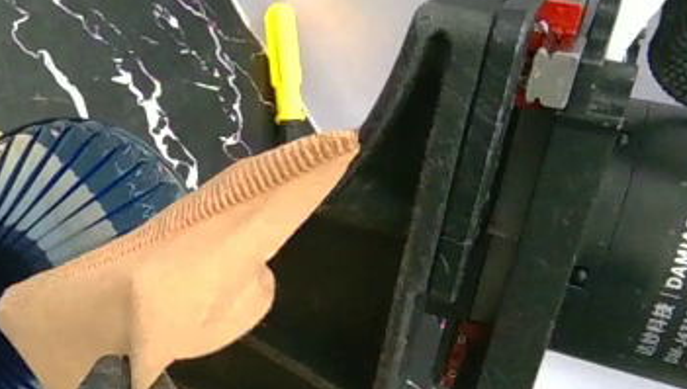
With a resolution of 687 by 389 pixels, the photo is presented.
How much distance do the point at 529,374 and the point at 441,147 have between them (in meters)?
0.06

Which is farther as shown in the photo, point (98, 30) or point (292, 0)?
point (292, 0)

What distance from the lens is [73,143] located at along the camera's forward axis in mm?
225

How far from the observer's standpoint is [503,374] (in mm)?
176

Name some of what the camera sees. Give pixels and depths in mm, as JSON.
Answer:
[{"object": "brown paper filter", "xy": [171, 288], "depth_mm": 147}]

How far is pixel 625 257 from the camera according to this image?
17.4 cm

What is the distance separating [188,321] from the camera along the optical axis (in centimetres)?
15.1

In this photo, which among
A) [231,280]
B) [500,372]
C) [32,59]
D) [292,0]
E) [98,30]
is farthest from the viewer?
[292,0]

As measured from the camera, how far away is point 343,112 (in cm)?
61.3

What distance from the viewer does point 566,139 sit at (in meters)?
0.16

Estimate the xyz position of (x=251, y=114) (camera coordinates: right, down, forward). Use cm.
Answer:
(-6.1, -5.2, 55.6)

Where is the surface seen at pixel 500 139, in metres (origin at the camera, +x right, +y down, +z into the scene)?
(0.025, -0.009, 0.151)

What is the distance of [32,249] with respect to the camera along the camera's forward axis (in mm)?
258

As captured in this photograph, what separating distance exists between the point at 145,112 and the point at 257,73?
0.10 metres

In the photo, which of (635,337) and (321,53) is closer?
(635,337)

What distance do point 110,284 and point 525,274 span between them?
7.7 centimetres

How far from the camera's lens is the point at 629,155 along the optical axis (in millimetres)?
177

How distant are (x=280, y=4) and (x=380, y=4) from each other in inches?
2.59
